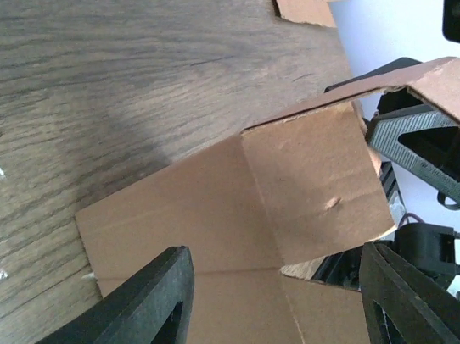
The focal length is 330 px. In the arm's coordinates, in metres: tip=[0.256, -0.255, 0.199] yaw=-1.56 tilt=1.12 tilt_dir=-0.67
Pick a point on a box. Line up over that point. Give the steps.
Box: at (249, 216)
Going straight down, the gripper lands at: (37, 264)
Gap right in the picture ~ 0.015 m
Gap up in the picture ~ 0.018 m
Picture right, in the arm's axes = (cos(yaw), sin(yaw)) = (cos(-1.56), sin(-1.56)) = (0.011, -1.000)
Picture up, in the arm's axes = (-sin(yaw), cos(yaw)) = (1.000, 0.011)
Move = gap right * picture right + gap up * picture up = 0.015 * (0.011, -1.000) + 0.018 * (1.000, 0.011) = (0.018, -0.015) m
New position = tip + move = (0.256, -0.255) + (0.018, -0.015) = (0.274, -0.270) m
Length of the move = sqrt(0.018**2 + (-0.015)**2) = 0.023 m
Already lined up (within 0.02 m)? 0.023 >= 0.02, so no
